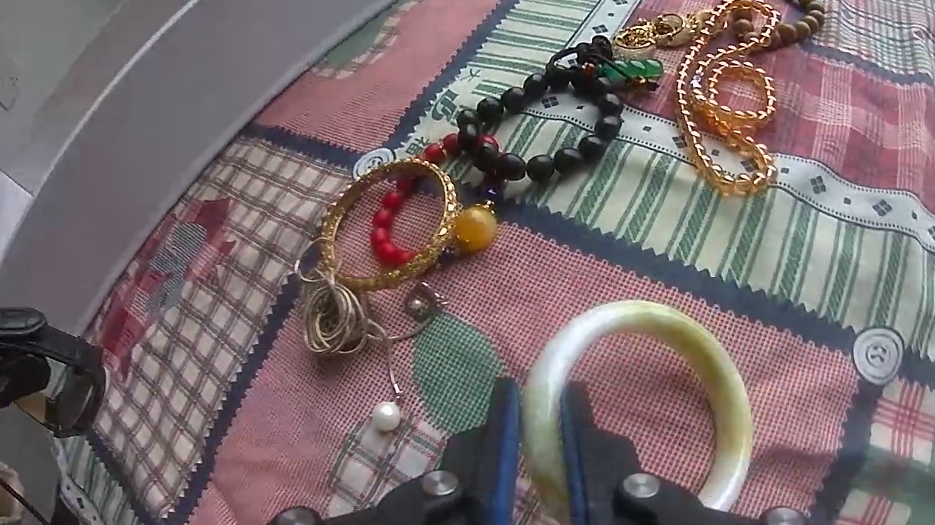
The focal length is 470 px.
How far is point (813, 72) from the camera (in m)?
0.20
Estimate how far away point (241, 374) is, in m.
0.19
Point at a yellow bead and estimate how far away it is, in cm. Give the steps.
Pixel: (474, 227)
Edges: (474, 205), (474, 252)
Apparent size = 252 − 205 = 47 px
True size ≈ 1.9 cm
Depth = focal length × true size / apparent size = 470 × 1.9 / 47 = 19.0 cm
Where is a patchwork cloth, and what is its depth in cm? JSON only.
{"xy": [933, 306], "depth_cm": 14.3}
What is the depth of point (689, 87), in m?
0.21
